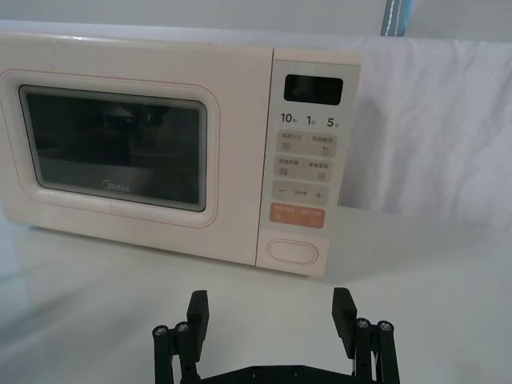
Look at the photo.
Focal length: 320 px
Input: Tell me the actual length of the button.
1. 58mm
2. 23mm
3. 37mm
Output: 1. 58mm
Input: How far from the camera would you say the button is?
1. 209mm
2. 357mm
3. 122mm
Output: 2. 357mm
